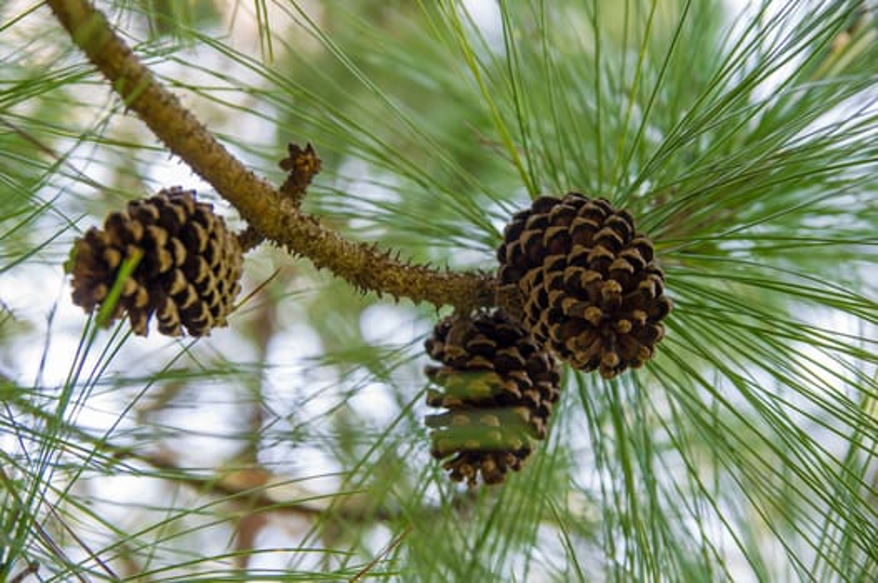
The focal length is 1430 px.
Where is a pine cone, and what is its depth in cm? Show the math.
Pixel: (585, 282)
Edges: (532, 205), (643, 362)
Size in pixels = sqrt((643 - 532)^2 + (362 - 205)^2) = 192 px
Physical size: about 7.0 cm
Distance = focal length * physical size / size in pixels = 1430 * 7.0 / 192 = 52.1 cm
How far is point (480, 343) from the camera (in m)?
0.556
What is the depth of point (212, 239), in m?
0.487
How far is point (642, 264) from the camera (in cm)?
51.6
